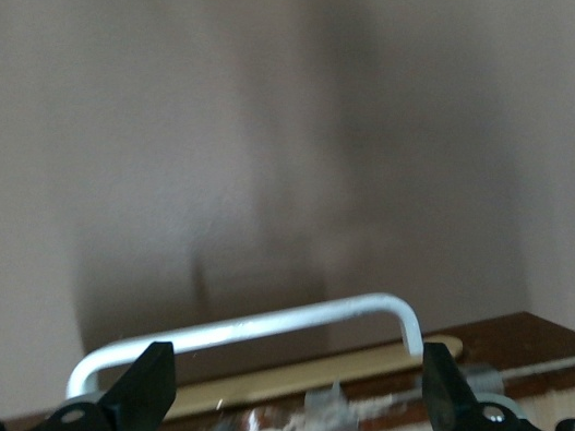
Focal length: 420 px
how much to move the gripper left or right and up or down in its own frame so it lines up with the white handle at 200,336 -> 66 millimeters left, then 31 millimeters down
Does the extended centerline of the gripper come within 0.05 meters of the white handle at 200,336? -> no
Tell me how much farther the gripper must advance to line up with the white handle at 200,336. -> ~86 millimeters
